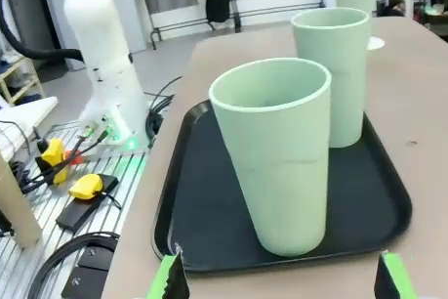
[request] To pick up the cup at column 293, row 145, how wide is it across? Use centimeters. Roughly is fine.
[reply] 7 centimeters
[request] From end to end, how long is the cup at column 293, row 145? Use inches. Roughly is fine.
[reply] 7 inches
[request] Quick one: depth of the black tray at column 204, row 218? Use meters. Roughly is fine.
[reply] 0.37 meters
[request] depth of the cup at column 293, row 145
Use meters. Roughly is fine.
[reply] 0.23 meters
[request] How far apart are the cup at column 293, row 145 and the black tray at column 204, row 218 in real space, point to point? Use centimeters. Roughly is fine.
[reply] 18 centimeters
